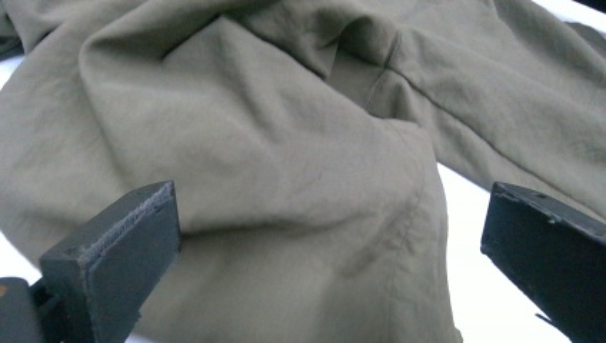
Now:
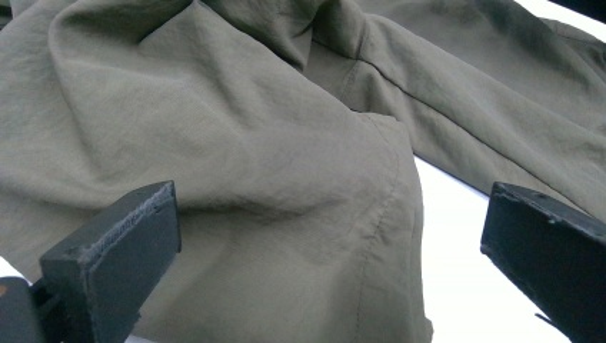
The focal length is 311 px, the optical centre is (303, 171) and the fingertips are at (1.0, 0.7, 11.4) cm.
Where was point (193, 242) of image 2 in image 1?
[225, 257]
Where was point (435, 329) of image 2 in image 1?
[463, 338]
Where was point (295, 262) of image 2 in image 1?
[324, 274]
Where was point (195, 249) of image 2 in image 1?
[226, 263]
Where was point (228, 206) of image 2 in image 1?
[261, 225]
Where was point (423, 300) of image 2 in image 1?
[451, 310]
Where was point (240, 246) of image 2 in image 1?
[271, 260]
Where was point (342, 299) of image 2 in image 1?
[372, 311]
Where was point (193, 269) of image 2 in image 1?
[224, 283]
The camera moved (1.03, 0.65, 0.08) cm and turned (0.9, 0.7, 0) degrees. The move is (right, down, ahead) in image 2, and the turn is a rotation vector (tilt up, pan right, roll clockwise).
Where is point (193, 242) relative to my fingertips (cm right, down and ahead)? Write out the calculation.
In image 1: (225, 257)
Lens distortion: small
Corrected for the turn = (225, 257) rotated by (-0.9, -0.7, 0) degrees = (221, 263)
Disparity in x = 221 - 193 = 28 px
Pixels from centre = 221 - 303 = -82 px
Depth = (focal length * move right - pixels from centre * move ahead) / disparity = (311 * 1.03 - (-82) * 0.08) / 28 = (320.33 - (-6.56)) / 28 = 326.89 / 28 = 11.7 cm
Right of the camera = (x - centre x) * depth / focal length = (193 - 303) * 11.7 / 311 = -4.1 cm
Down from the camera = (y - centre y) * depth / focal length = (242 - 171) * 11.7 / 311 = 2.7 cm
From the fingertips = (right, down, depth) - fingertips = (-4.1, 2.7, 11.7) - (1.0, 0.7, 11.4) = (-5.1, 2.0, 0.3) cm
Would closing now pinch that exact spot? no
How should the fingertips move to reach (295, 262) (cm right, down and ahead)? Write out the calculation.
In image 1: (324, 274)
Lens distortion: small
Corrected for the turn = (324, 274) rotated by (-0.9, -0.7, 0) degrees = (320, 279)
Disparity in x = 320 - 295 = 25 px
Pixels from centre = 320 - 303 = 17 px
Depth = (focal length * move right - pixels from centre * move ahead) / disparity = (311 * 1.03 - 17 * 0.08) / 25 = (320.33 - 1.36) / 25 = 318.97 / 25 = 12.8 cm
Right of the camera = (x - centre x) * depth / focal length = (295 - 303) * 12.8 / 311 = -0.3 cm
Down from the camera = (y - centre y) * depth / focal length = (262 - 171) * 12.8 / 311 = 3.7 cm
From the fingertips = (right, down, depth) - fingertips = (-0.3, 3.7, 12.8) - (1.0, 0.7, 11.4) = (-1.3, 3.0, 1.4) cm
Would closing now pinch that exact spot? no
